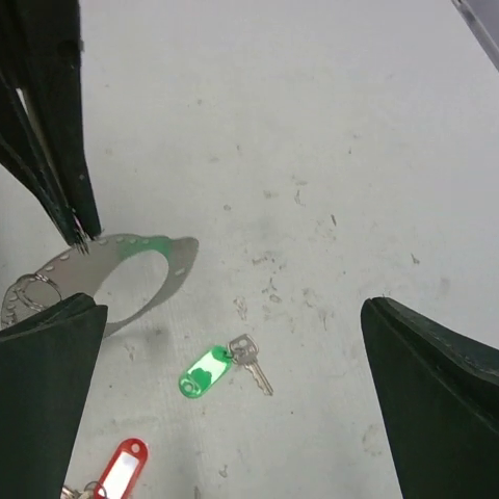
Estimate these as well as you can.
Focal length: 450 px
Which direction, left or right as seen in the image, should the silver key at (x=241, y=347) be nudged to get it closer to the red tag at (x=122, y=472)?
Left
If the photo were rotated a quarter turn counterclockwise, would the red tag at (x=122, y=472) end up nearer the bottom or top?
Bottom
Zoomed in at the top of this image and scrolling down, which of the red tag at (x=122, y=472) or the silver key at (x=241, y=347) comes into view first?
The silver key
